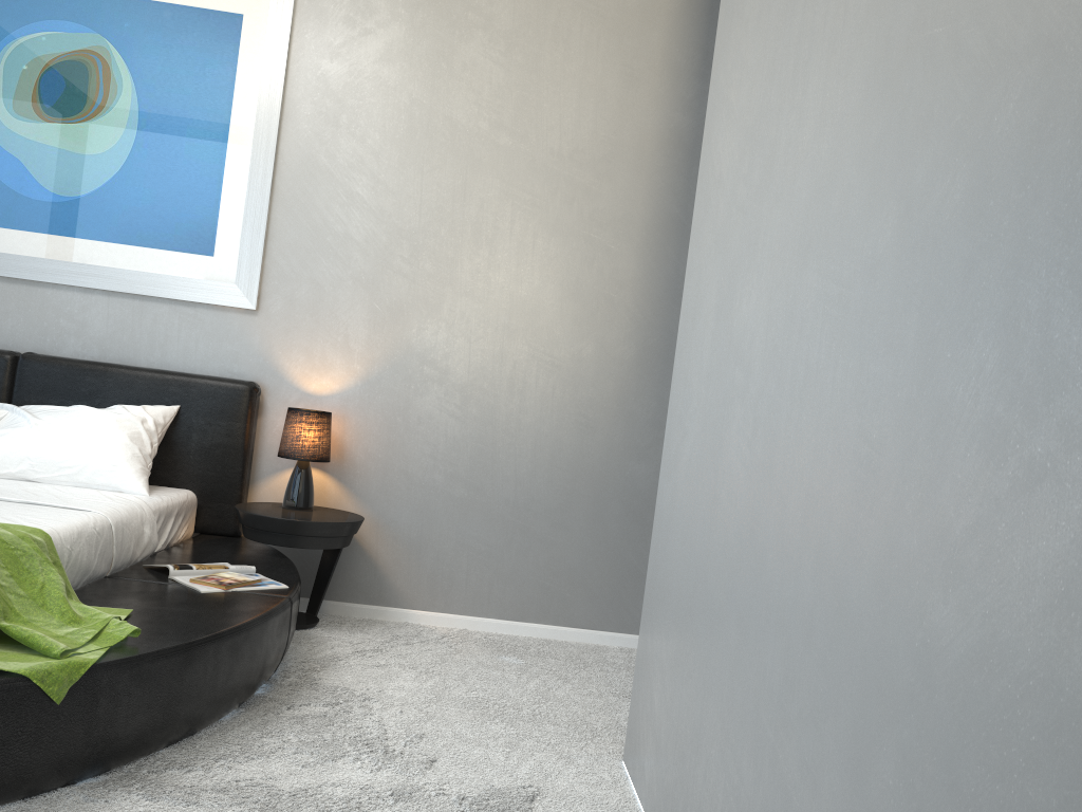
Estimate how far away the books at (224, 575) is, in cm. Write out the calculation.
Endpoints: (143, 566), (287, 588)
Physical size ≈ 47.1 cm
Size in pixels = √((287 − 143)² + (588 − 566)²) = 146 px
Focal length ≈ 940 px
Depth = focal length × physical size / size in pixels = 940 × 47.1 / 146 = 303.2 cm
